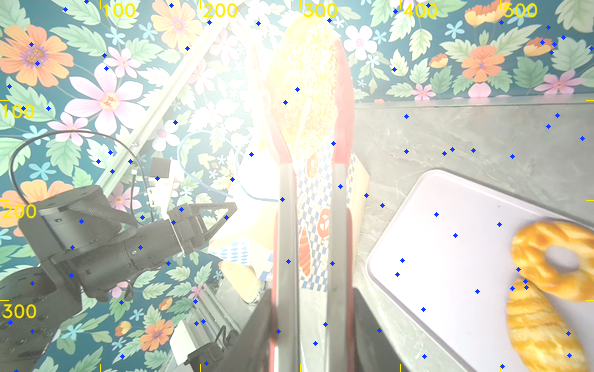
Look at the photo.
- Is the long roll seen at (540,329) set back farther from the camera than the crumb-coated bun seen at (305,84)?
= Yes.
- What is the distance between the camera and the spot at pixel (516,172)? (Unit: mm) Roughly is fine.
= 390
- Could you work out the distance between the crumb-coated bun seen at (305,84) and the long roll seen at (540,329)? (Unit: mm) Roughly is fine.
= 409
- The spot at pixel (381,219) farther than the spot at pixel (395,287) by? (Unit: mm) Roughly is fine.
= 75
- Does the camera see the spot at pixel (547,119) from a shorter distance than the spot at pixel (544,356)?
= No.
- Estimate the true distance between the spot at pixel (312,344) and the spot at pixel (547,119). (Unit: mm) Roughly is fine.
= 635
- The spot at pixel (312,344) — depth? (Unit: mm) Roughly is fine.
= 457
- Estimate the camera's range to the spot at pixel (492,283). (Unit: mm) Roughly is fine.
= 343
